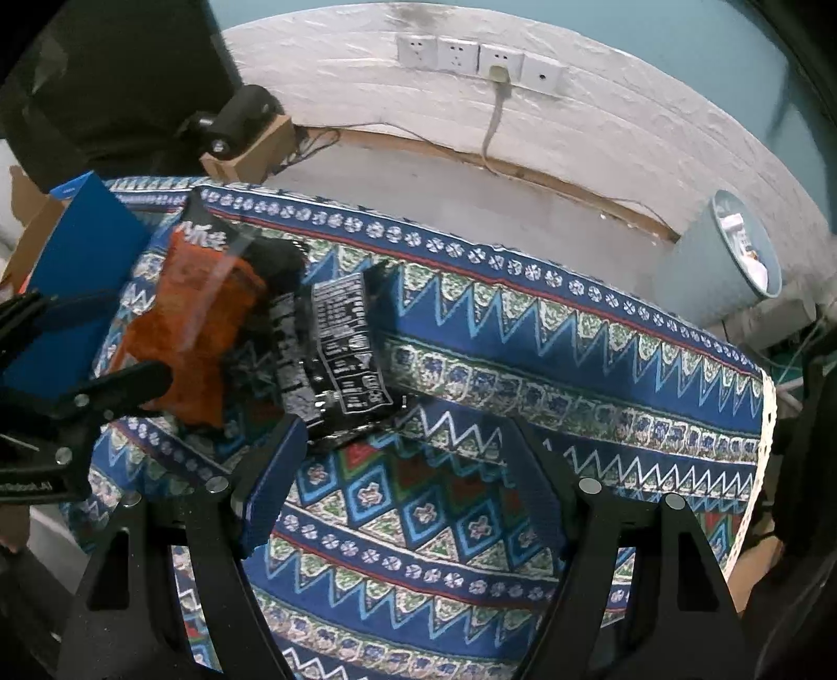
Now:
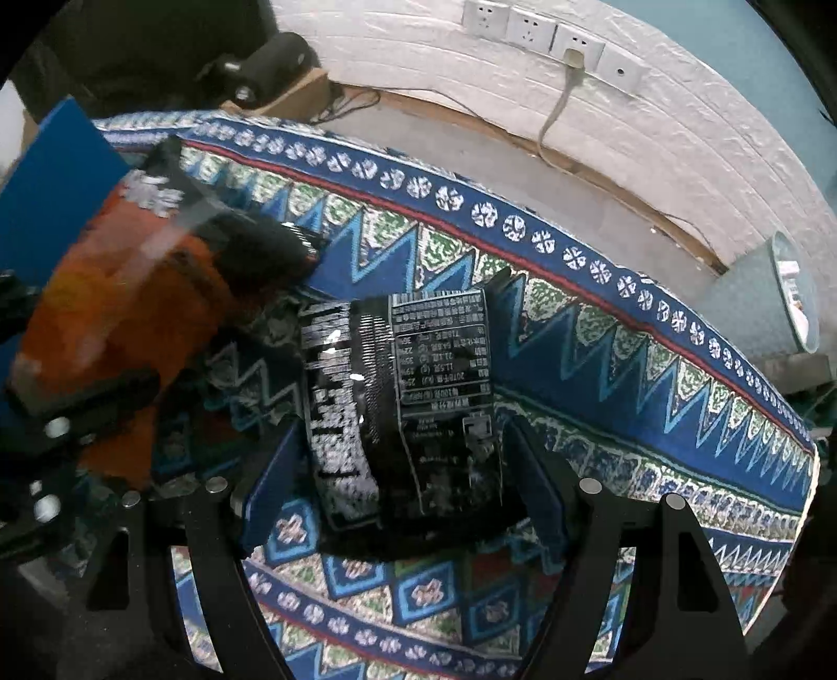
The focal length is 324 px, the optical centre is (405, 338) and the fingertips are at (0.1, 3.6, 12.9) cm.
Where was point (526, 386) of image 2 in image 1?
[414, 333]
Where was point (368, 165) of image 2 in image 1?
[304, 211]
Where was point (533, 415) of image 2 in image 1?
[423, 352]
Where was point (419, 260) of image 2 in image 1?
[339, 265]
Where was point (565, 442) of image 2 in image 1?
[449, 369]
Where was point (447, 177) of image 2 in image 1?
[352, 210]
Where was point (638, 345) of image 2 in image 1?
[494, 294]
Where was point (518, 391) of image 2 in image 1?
[409, 337]
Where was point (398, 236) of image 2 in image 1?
[326, 253]
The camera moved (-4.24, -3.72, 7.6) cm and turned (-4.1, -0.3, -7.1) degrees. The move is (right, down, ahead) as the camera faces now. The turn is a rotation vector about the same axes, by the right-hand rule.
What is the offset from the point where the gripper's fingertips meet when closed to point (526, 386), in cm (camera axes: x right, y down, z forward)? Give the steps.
In image 1: (414, 333)
Lens distortion: small
Corrected for the turn = (414, 333) rotated by (4.1, 0.3, 7.1) degrees = (418, 311)
Parallax in x = 418 - 526 = -108 px
Pixels from centre = 418 - 405 = 13 px
Depth = (focal length * move right - pixels from centre * move ahead) / parallax = (324 * (-4.24) - 13 * 7.6) / (-108) = (-1373.76 - 98.8) / (-108) = -1472.56 / (-108) = 13.6 cm
Right of the camera ≈ 5.4 cm
Down from the camera ≈ 2.1 cm
From the fingertips = (right, down, depth) - fingertips = (5.4, 2.1, 13.6) - (0.1, 3.6, 12.9) = (5.3, -1.5, 0.7) cm
Would closing now pinch that exact spot? no
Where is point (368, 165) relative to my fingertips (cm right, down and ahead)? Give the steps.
In image 1: (304, 211)
Lens distortion: too large to triangulate
Depth by eye ≈ 13.5 cm
Right of the camera ≈ -1.7 cm
Down from the camera ≈ -8.1 cm
From the fingertips = (right, down, depth) - fingertips = (-1.7, -8.1, 13.5) - (0.1, 3.6, 12.9) = (-1.8, -11.7, 0.6) cm
Would closing now pinch that exact spot? no
